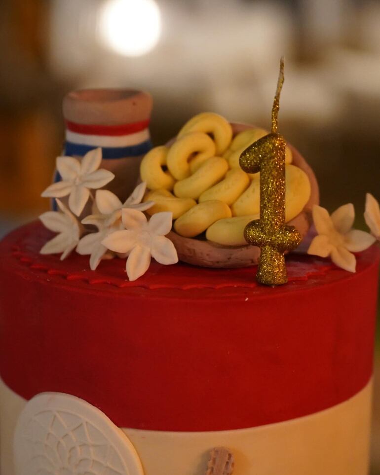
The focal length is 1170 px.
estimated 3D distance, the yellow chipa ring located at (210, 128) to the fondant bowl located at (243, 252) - 6.1 cm.
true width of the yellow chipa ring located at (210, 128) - 1.9 cm.
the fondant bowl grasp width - 5.8 cm.
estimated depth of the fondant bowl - 45.1 cm.
